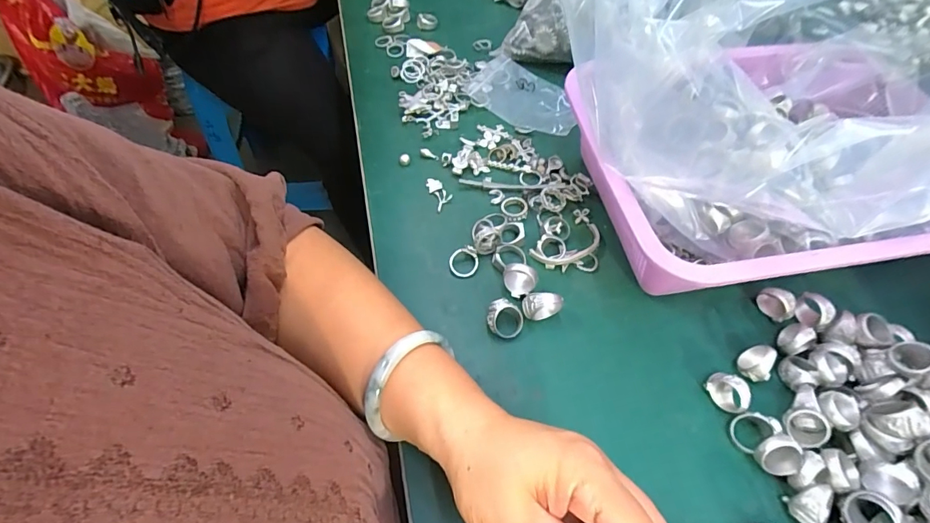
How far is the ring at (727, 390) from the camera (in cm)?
30.0
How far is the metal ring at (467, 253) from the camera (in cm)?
35.5
